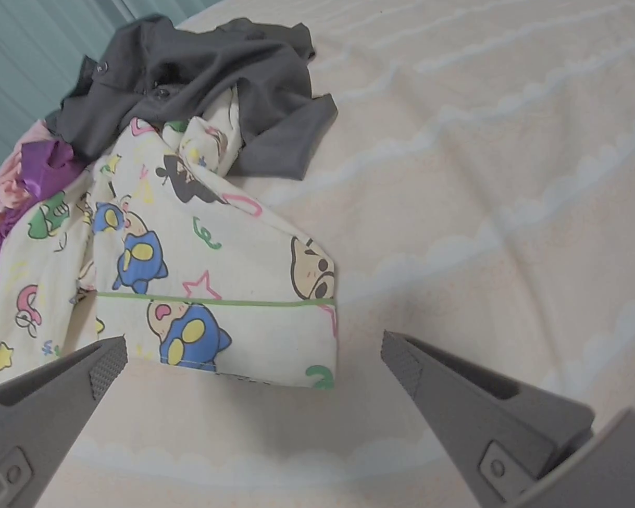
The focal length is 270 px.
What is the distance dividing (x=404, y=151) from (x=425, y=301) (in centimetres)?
9.3

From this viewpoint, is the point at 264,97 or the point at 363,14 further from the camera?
the point at 363,14

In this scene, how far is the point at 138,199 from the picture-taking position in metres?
0.149

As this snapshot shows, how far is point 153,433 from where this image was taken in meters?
0.117

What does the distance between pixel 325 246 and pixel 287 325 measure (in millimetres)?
46

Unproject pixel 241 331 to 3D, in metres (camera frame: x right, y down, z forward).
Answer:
(-0.037, 0.041, 0.136)

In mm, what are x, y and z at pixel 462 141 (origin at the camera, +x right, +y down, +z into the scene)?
(94, -65, 156)

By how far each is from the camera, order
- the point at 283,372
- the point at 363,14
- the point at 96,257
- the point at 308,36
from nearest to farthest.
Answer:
the point at 283,372, the point at 96,257, the point at 308,36, the point at 363,14

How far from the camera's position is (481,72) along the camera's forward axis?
17.8 cm

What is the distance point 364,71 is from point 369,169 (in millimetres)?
120

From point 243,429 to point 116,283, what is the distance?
11.3 centimetres

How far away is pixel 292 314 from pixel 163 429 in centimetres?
9.3

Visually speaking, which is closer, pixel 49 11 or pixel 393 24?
pixel 393 24

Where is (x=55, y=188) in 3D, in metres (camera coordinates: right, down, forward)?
(-0.219, -0.048, 0.155)

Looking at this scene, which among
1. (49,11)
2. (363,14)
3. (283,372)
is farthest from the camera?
(49,11)

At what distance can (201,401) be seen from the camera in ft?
0.400

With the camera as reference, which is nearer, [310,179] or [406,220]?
[406,220]

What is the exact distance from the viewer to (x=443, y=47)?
0.675 feet

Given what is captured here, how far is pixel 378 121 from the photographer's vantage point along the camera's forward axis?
182mm

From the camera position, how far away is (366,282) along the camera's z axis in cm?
13.5

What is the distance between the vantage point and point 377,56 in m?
0.220

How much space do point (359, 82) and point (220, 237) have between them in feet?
0.587

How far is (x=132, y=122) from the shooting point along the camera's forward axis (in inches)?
6.54
